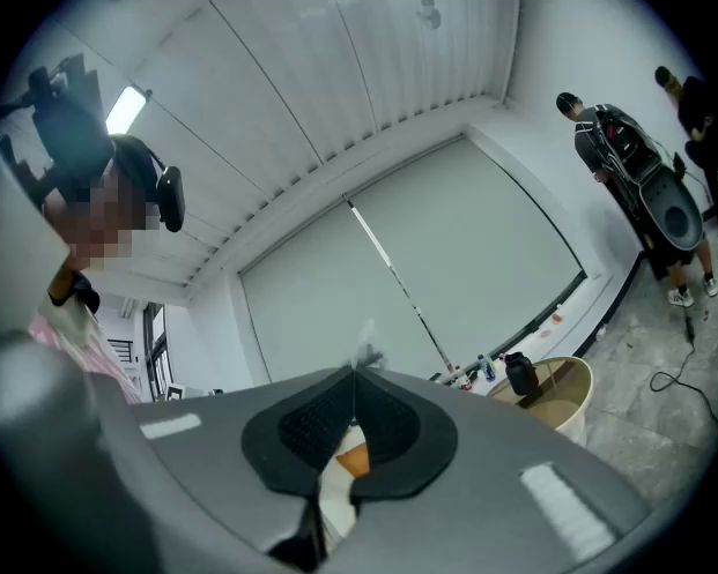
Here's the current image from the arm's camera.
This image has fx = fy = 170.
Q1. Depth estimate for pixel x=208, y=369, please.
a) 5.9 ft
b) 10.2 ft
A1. a) 5.9 ft

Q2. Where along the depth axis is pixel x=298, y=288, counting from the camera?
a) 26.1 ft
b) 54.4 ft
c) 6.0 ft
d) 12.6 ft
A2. c) 6.0 ft

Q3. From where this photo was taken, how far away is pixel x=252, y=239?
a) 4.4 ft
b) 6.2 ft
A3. b) 6.2 ft

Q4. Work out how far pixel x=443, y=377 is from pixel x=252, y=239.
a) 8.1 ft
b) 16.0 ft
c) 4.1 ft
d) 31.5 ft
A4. a) 8.1 ft

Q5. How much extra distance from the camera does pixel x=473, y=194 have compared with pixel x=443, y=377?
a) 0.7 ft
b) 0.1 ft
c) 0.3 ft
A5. a) 0.7 ft

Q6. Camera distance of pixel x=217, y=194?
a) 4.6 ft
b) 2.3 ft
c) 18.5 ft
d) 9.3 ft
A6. a) 4.6 ft

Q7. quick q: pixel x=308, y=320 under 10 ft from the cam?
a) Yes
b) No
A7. a) Yes

